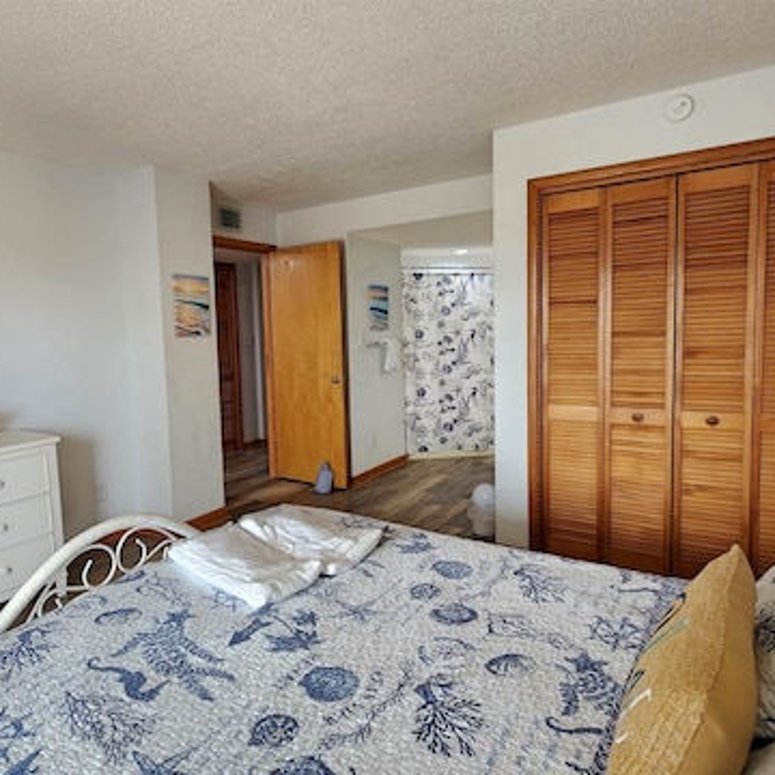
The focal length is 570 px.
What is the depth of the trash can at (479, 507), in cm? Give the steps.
Edges: (482, 482), (482, 538)
Real size ≈ 34.6 cm
Apparent size = 538 − 482 = 56 px
Depth = focal length × real size ÷ apparent size = 570 × 34.6 ÷ 56 = 352.2 cm
